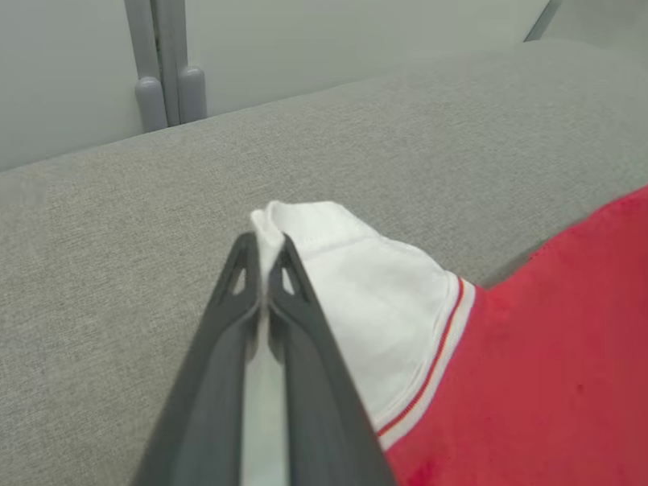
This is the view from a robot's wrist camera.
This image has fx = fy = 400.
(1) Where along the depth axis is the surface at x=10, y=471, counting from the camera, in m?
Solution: 0.151 meters
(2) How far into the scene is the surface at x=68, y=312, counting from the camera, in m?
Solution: 0.194 meters
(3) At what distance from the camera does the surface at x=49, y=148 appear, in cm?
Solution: 49.1 centimeters
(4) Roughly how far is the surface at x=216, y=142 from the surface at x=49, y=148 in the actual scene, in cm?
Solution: 36.0 centimeters
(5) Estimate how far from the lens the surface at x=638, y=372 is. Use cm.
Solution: 25.9 centimeters
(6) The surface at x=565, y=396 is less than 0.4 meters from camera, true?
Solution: yes
